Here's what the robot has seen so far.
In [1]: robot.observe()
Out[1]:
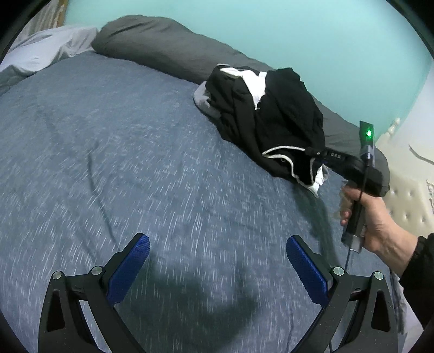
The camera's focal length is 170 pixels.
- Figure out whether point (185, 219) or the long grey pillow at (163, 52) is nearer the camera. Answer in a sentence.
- Between the long grey pillow at (163, 52) and point (185, 219), the one that comes first in depth is point (185, 219).
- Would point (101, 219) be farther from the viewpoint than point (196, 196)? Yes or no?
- no
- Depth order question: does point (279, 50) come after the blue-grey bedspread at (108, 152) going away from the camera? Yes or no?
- yes
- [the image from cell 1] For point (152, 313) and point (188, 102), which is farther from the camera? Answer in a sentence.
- Between point (152, 313) and point (188, 102), the more distant from the lens is point (188, 102).
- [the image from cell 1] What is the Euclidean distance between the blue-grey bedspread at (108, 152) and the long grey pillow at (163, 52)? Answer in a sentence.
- The blue-grey bedspread at (108, 152) and the long grey pillow at (163, 52) are 46.9 centimetres apart.
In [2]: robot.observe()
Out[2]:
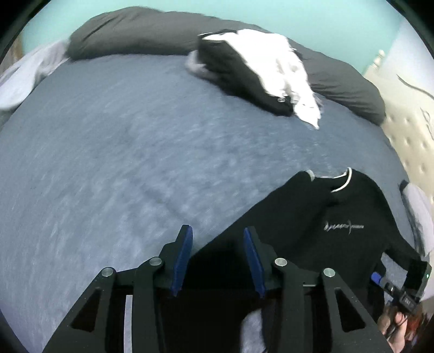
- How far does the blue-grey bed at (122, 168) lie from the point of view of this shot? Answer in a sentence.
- The depth of the blue-grey bed at (122, 168) is 21.5 centimetres.
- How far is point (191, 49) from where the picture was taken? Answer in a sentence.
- In this image, the depth of point (191, 49) is roughly 44.3 centimetres.
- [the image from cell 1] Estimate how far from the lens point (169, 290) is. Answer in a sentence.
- The depth of point (169, 290) is 14.3 centimetres.
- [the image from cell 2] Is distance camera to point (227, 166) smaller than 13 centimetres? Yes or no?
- no
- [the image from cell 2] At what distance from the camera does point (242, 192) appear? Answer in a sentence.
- Along the camera's viewing axis, point (242, 192) is 24.2 centimetres out.
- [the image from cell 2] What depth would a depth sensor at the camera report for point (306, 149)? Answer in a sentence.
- The camera is separated from point (306, 149) by 34.6 centimetres.
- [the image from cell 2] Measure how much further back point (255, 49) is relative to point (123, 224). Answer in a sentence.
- How much farther point (255, 49) is than point (123, 224) from the camera: 16.5 centimetres.
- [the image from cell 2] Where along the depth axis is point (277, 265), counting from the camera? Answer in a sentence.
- Point (277, 265) is at a depth of 6.9 centimetres.
